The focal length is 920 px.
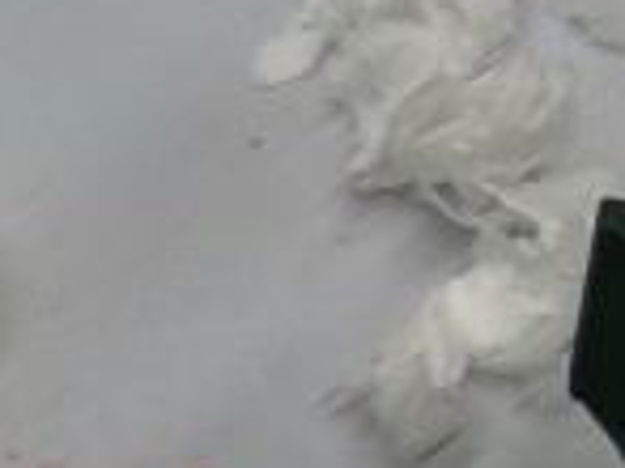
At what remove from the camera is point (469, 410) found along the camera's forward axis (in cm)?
17.0

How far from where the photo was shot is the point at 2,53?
29.9cm

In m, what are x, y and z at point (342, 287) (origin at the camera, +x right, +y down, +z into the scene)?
(0.006, 0.012, 0.197)

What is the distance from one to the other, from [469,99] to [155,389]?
9.2 cm

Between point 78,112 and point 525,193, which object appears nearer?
point 525,193

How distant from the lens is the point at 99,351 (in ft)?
0.649

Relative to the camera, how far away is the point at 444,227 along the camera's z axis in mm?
203

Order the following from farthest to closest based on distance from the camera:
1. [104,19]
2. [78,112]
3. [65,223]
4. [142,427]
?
[104,19] → [78,112] → [65,223] → [142,427]

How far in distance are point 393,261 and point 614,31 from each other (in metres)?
0.085

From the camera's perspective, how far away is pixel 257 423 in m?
0.177

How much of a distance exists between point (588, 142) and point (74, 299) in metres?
0.121

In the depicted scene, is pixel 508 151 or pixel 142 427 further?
pixel 508 151

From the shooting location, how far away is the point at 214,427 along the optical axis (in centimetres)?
17.8

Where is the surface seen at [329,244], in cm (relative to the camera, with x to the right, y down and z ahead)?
(0.3, 0.3, 20.7)

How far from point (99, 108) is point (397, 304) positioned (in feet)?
0.388

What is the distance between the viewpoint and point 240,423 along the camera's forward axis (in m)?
0.177

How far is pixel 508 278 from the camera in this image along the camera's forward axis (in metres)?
0.187

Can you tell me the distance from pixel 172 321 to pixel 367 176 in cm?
5.7

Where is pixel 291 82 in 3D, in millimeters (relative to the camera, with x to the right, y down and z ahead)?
(-6, -40, 252)

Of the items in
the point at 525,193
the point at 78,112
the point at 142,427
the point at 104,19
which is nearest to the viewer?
the point at 142,427

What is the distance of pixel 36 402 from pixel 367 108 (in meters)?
0.109

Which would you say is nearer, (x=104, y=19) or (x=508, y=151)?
(x=508, y=151)

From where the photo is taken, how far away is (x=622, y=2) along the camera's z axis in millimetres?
241
